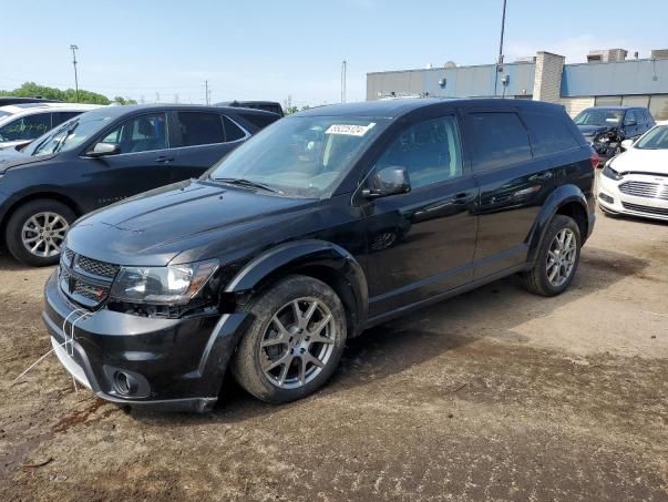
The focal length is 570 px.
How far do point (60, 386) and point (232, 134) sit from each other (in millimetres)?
4664

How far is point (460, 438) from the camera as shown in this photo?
3.00m

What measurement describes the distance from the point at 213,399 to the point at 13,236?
13.7 feet

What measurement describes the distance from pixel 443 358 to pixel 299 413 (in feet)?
3.99

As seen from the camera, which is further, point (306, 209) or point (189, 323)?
point (306, 209)

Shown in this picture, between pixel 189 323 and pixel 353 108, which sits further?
pixel 353 108

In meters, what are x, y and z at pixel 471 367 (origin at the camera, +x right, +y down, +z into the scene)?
(0.91, 0.77, 3.81)

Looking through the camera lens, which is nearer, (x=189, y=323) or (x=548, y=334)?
(x=189, y=323)

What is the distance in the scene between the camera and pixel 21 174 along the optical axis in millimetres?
5992

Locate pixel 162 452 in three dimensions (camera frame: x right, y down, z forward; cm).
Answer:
(-86, 101, 287)

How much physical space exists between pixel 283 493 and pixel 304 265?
122 cm

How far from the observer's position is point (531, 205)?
4789 mm

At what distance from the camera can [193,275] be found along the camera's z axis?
9.44 feet

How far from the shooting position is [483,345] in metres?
4.20

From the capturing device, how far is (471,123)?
4387mm

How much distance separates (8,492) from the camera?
2.58m

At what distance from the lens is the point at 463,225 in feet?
13.7

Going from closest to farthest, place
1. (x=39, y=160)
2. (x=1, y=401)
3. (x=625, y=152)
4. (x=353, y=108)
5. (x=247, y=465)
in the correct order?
(x=247, y=465), (x=1, y=401), (x=353, y=108), (x=39, y=160), (x=625, y=152)

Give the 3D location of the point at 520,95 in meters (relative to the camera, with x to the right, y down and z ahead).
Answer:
(10.77, -8.97, 33.07)

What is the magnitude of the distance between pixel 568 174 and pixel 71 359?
4.30 metres

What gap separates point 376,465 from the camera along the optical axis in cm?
276

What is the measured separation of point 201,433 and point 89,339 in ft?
2.49

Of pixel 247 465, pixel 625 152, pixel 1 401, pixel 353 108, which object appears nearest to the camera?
pixel 247 465
